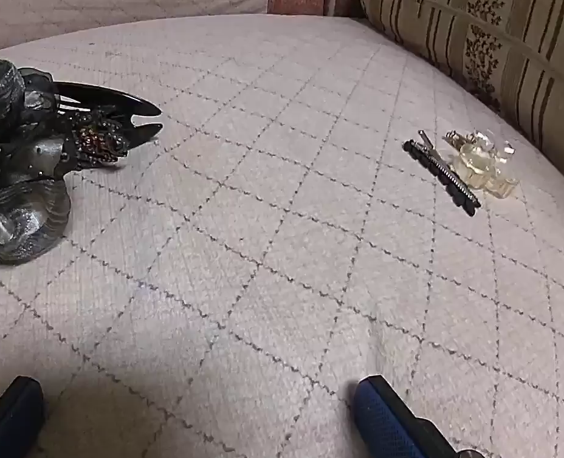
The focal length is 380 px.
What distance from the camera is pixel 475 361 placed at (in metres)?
0.121

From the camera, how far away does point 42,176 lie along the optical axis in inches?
4.59

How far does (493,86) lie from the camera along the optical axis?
0.334 metres

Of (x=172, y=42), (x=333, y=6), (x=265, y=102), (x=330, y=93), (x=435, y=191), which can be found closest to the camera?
(x=435, y=191)

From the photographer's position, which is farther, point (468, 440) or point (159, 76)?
point (159, 76)

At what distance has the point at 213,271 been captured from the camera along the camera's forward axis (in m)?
0.134

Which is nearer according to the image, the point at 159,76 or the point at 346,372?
the point at 346,372

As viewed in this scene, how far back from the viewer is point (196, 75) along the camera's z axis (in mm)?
258

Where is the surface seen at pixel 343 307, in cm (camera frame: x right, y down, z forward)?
(2.2, 2.7, 13.1)

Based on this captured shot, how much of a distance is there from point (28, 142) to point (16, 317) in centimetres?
6.5

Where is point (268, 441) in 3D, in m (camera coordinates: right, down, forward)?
(-0.002, 0.059, 0.093)

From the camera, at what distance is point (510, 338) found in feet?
0.428

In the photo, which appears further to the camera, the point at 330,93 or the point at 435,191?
the point at 330,93

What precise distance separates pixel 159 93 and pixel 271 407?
209 mm

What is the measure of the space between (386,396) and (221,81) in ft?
0.760

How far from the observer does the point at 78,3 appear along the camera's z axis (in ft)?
1.240

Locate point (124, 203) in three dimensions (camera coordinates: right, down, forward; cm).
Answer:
(-6.9, -1.2, 15.5)

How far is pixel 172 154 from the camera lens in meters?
0.184

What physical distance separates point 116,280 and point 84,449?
6.3 cm

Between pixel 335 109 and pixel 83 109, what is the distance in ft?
0.525

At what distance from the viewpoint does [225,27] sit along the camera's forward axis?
14.52 inches

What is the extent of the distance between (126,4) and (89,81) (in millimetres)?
258

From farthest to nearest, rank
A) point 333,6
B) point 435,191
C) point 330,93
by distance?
point 333,6
point 330,93
point 435,191
